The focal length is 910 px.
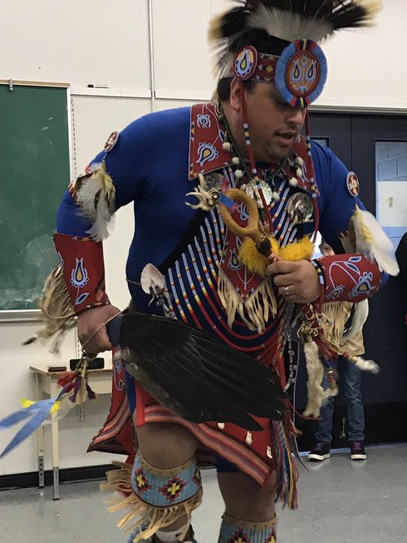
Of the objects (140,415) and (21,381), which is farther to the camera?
(21,381)

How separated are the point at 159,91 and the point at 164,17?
1.36 feet

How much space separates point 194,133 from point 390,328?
382 centimetres

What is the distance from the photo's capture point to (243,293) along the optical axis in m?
2.07

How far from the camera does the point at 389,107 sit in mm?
5588

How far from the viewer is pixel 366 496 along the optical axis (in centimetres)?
431

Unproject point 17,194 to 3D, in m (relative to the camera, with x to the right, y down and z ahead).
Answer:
(-0.97, -0.40, 4.87)

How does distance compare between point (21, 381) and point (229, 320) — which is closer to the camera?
point (229, 320)

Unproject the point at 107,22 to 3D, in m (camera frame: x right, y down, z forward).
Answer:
(-0.51, -1.35, 5.06)

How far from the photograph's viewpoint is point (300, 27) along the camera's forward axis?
2045 mm

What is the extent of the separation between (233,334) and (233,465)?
311mm

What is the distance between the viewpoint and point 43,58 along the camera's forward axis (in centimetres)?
495

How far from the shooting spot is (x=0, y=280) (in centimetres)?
482

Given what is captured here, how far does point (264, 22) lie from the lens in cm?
206

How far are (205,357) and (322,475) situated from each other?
10.2ft

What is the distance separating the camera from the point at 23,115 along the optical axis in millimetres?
4890

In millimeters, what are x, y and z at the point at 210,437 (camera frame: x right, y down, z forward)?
(16, 380, 2065)

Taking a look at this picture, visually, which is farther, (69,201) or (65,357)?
(65,357)

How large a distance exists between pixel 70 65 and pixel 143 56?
409mm

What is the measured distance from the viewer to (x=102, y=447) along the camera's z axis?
2316mm

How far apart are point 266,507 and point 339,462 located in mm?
3107
